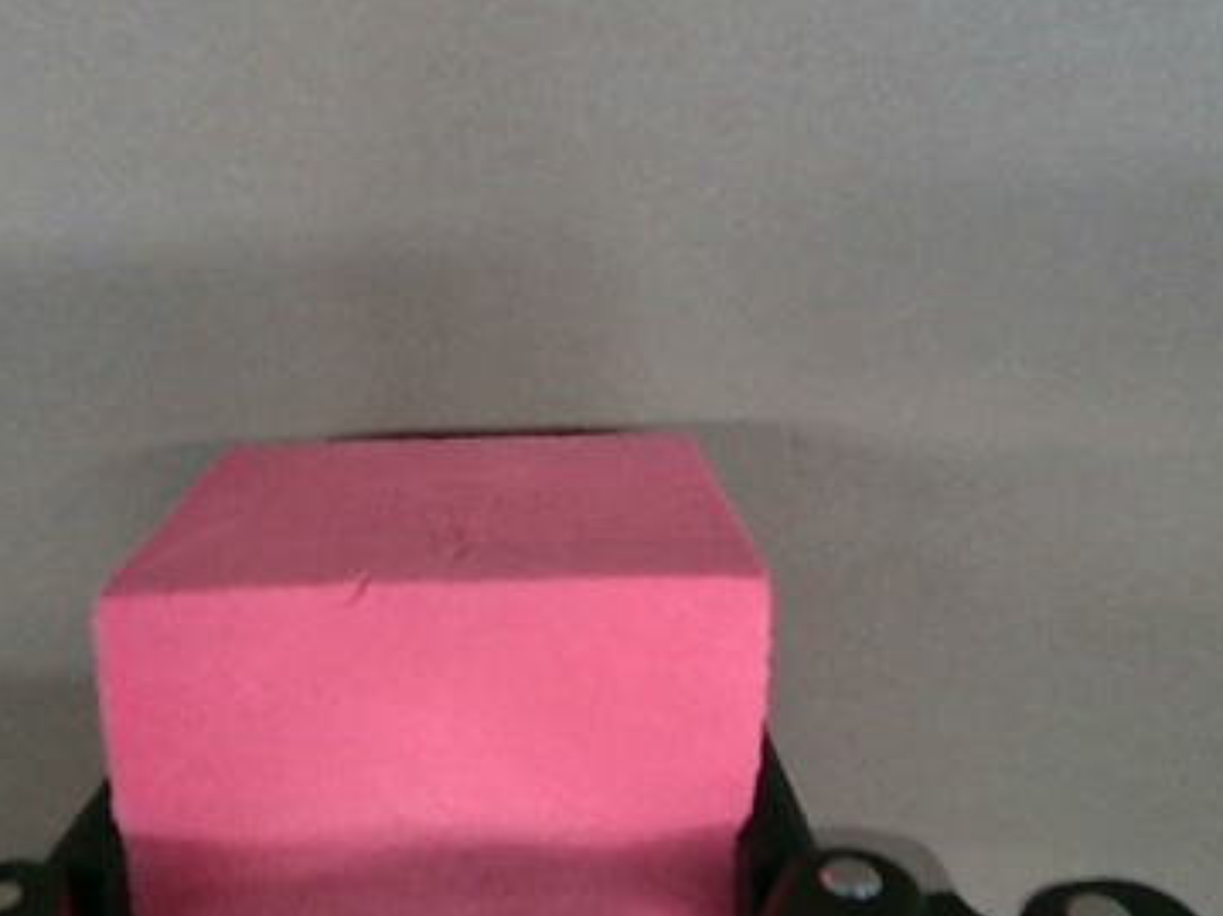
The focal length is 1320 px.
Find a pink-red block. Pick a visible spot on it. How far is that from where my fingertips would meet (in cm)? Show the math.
Where the fingertips would meet: at (456, 754), depth: about 16.4 cm
Pink-red block: at (441, 686), depth: about 11.5 cm
Ahead = object depth - fingertip depth = 11.5 - 16.4 = -4.9 cm
Right of the fingertips: about 0.2 cm
Down from the fingertips: about -2.4 cm
Total distance = sqrt(ahead^2 + right^2 + down^2) = sqrt((-4.9)^2 + 0.2^2 + (-2.4)^2) = 5.5 cm
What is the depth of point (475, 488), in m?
0.149
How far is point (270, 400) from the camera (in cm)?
19.3
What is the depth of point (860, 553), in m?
0.197
